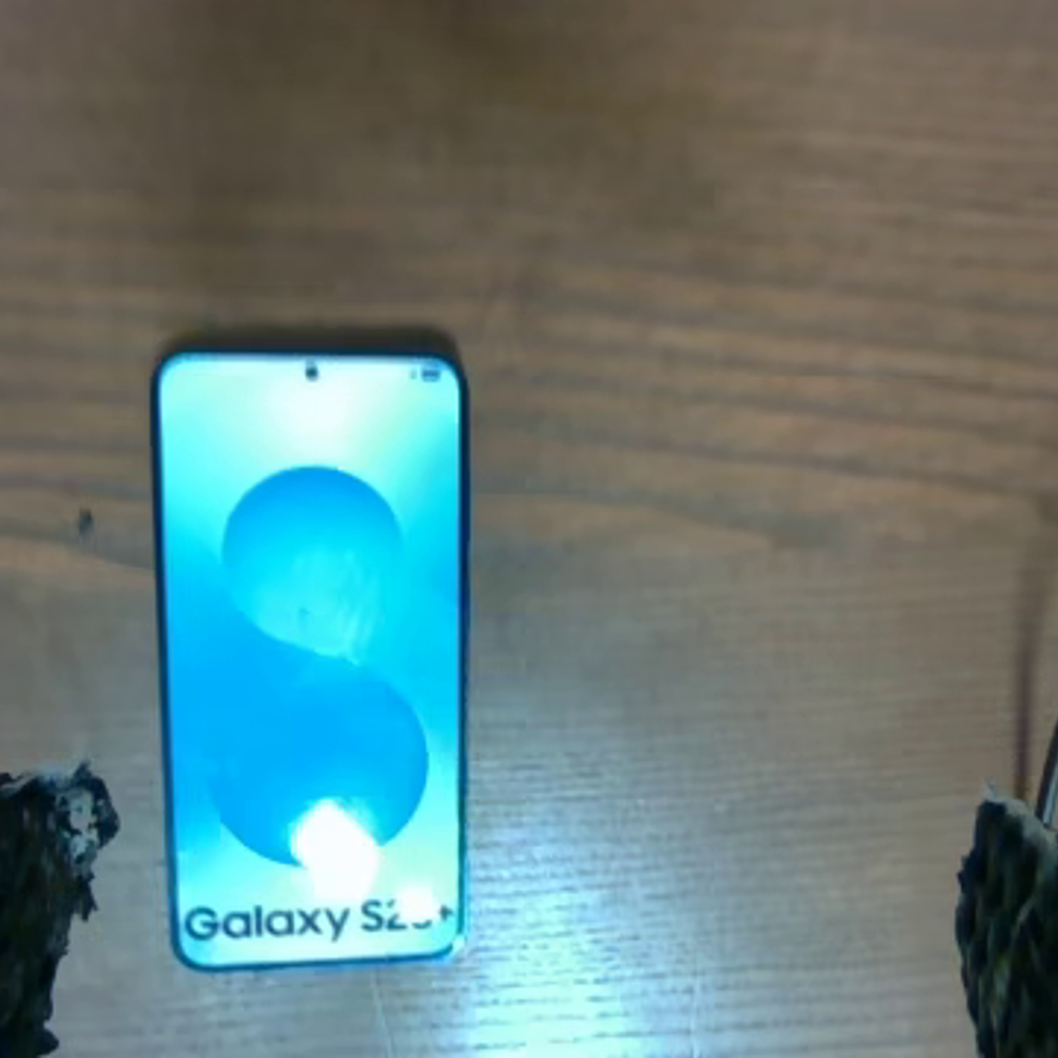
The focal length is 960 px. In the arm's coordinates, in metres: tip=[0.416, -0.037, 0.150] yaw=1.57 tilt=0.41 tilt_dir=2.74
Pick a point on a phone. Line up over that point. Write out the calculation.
Phone: at (307, 421)
Spot straight below the gripper: (430, 618)
Error right in the picture ≈ -0.030 m
Error up in the picture ≈ 0.049 m
Picture right, in the arm's axes = (cos(yaw), sin(yaw)) = (cos(1.57), sin(1.57)) = (0.001, 1.000)
Picture up, in the arm's axes = (-sin(yaw), cos(yaw)) = (-1.000, 0.001)
Move = error right · picture right + error up · picture up = -0.030 · (0.001, 1.000) + 0.049 · (-1.000, 0.001) = (-0.049, -0.030) m
New position = tip + move = (0.416, -0.037) + (-0.049, -0.030) = (0.367, -0.067) m
Distance to move = √((-0.049)² + (-0.030)²) = 0.057 m
Lined up before the move (within 0.02 m)? 0.057 ≥ 0.02, so no
